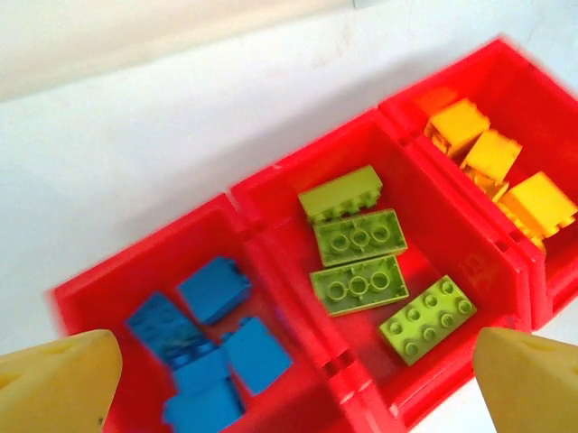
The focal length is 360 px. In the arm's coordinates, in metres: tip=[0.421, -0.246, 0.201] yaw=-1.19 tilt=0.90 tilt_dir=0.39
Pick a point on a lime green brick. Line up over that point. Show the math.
Lime green brick: at (372, 283)
Going straight down, the gripper lands at: (298, 372)
Error right in the image ~ 0.054 m
Error up in the image ~ 0.056 m
Image right, in the arm's axes = (cos(yaw), sin(yaw)) = (cos(-1.19), sin(-1.19)) = (0.372, -0.928)
Image up, in the arm's axes = (-sin(yaw), cos(yaw)) = (0.928, 0.372)
Move = error right * image right + error up * image up = 0.054 * (0.372, -0.928) + 0.056 * (0.928, 0.372) = (0.072, -0.029) m
New position = tip + move = (0.421, -0.246) + (0.072, -0.029) = (0.493, -0.275) m
Distance to move = sqrt(0.072**2 + (-0.029)**2) = 0.078 m
Lined up already (within 0.02 m)? 0.078 >= 0.02, so no
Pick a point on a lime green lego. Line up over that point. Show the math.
Lime green lego: at (432, 316)
Going straight down, the gripper lands at: (298, 372)
Error right in the image ~ 0.093 m
Error up in the image ~ 0.034 m
Image right, in the arm's axes = (cos(yaw), sin(yaw)) = (cos(-1.19), sin(-1.19)) = (0.372, -0.928)
Image up, in the arm's axes = (-sin(yaw), cos(yaw)) = (0.928, 0.372)
Move = error right * image right + error up * image up = 0.093 * (0.372, -0.928) + 0.034 * (0.928, 0.372) = (0.066, -0.074) m
New position = tip + move = (0.421, -0.246) + (0.066, -0.074) = (0.487, -0.320) m
Distance to move = sqrt(0.066**2 + (-0.074)**2) = 0.099 m
Lined up already (within 0.02 m)? 0.099 >= 0.02, so no
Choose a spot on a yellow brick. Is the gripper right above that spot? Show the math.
Yellow brick: at (492, 155)
Going straight down, the gripper lands at: (298, 372)
Error right in the image ~ 0.156 m
Error up in the image ~ 0.154 m
Image right, in the arm's axes = (cos(yaw), sin(yaw)) = (cos(-1.19), sin(-1.19)) = (0.372, -0.928)
Image up, in the arm's axes = (-sin(yaw), cos(yaw)) = (0.928, 0.372)
Move = error right * image right + error up * image up = 0.156 * (0.372, -0.928) + 0.154 * (0.928, 0.372) = (0.201, -0.087) m
New position = tip + move = (0.421, -0.246) + (0.201, -0.087) = (0.622, -0.333) m
Distance to move = sqrt(0.201**2 + (-0.087)**2) = 0.219 m
Lined up (within 0.02 m)? 0.219 >= 0.02, so no
